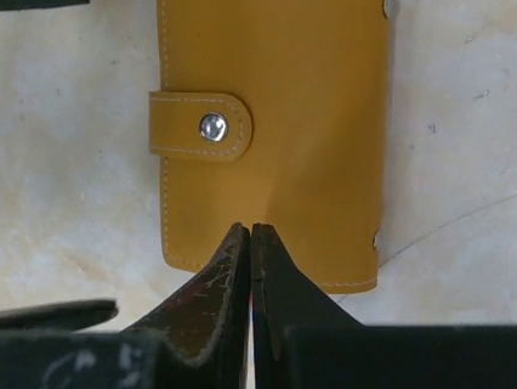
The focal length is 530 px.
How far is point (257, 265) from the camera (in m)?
0.108
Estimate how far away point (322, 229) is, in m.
0.165
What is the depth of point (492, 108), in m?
0.161
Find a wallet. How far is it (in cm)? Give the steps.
Position in the image: (270, 101)
Edges: (150, 114), (385, 122)
Size in pixels = √((385 - 150)² + (122 - 114)²) = 235 px
Physical size ≈ 7.7 cm
Depth = focal length · physical size / size in pixels = 530 · 7.7 / 235 = 17.4 cm
